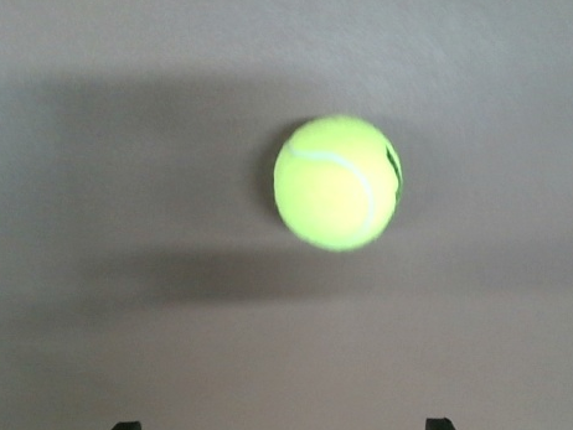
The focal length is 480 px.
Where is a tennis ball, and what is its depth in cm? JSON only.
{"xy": [336, 166], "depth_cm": 22.2}
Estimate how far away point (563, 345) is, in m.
0.33
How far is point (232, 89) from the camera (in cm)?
26.3
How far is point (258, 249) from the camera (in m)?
0.29
